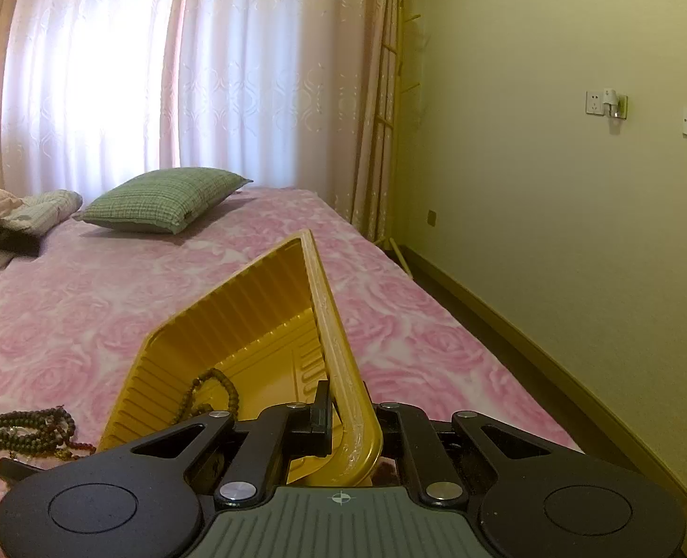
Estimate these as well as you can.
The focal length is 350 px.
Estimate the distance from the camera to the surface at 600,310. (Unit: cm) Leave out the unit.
95.8
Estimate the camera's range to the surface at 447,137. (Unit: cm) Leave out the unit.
171.8
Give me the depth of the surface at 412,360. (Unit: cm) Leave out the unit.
36.4
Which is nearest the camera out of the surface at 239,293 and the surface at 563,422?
surface at 239,293
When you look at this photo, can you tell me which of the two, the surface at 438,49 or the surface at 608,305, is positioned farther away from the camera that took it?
surface at 438,49
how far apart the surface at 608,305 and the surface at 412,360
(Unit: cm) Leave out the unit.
98.3
